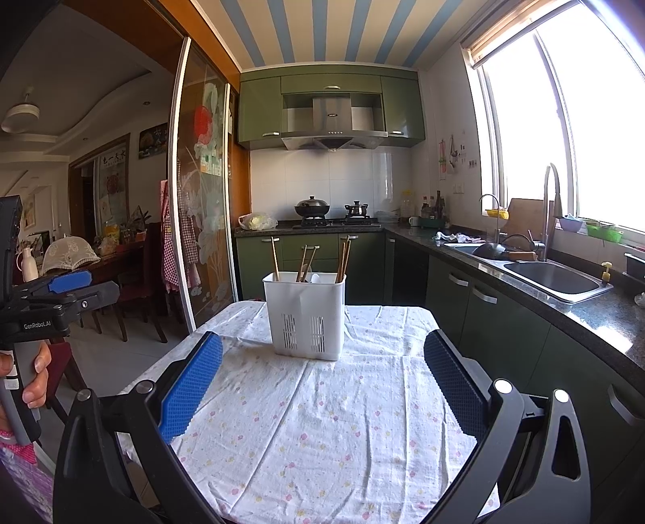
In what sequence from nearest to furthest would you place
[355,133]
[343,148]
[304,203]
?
1. [355,133]
2. [304,203]
3. [343,148]

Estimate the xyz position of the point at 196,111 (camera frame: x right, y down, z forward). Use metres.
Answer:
(-0.799, -1.002, 1.225)

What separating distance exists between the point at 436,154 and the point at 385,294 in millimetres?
1373

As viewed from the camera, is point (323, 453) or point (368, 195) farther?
point (368, 195)

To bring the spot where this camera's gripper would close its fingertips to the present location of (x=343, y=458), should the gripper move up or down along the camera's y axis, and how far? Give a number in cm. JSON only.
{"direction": "down", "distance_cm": 19.8}

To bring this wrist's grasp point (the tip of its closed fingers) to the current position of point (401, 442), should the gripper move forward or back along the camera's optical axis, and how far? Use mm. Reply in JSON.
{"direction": "forward", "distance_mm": 119}

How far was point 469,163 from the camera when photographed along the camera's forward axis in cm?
146.7

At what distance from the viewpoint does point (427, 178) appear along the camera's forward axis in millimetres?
2099

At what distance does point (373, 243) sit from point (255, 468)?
1.955m

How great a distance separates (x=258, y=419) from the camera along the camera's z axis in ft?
0.994

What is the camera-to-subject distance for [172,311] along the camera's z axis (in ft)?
7.172

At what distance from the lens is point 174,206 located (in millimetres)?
1108

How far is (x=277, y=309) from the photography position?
44.2 cm

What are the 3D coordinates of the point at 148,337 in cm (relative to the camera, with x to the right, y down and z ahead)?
(-151.0, 62.5, 175.0)

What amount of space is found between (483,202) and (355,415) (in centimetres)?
165.1

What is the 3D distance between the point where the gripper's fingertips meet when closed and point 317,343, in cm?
33.1

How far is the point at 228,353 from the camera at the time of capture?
1.544ft

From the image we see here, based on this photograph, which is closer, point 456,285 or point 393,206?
point 456,285

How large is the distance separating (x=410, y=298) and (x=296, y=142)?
5.486 ft

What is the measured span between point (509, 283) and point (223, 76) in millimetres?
2286

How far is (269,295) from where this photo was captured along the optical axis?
1.440ft

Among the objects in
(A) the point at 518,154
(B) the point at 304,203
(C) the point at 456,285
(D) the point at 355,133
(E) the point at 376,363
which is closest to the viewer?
(E) the point at 376,363

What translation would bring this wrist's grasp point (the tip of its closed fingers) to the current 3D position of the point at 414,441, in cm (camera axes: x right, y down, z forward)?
(12.2, 19.1, 11.7)

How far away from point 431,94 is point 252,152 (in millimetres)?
1906

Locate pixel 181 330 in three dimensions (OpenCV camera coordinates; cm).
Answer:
(-122.7, 57.0, 190.8)

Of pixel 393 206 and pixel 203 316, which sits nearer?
pixel 203 316

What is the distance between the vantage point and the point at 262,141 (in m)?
2.062
